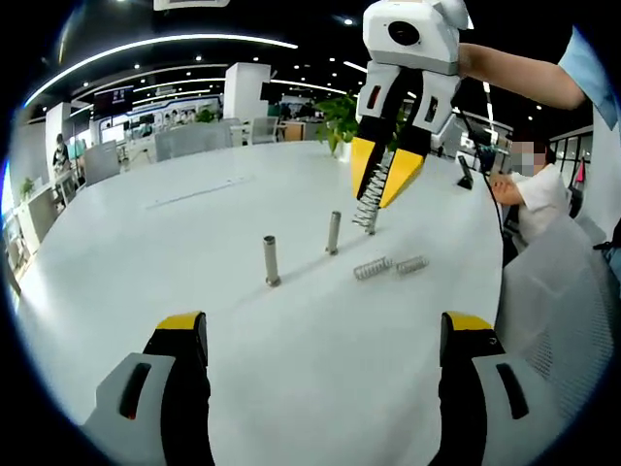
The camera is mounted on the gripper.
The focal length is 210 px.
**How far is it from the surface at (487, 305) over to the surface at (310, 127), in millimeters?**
4998 mm.

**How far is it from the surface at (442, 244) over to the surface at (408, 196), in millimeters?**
216 mm.

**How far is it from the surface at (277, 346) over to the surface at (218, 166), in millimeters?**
654 mm.

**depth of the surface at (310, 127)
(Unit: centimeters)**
450.6 cm.

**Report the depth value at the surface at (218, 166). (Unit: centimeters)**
63.4 cm.

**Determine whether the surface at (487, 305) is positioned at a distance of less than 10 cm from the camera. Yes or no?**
No.

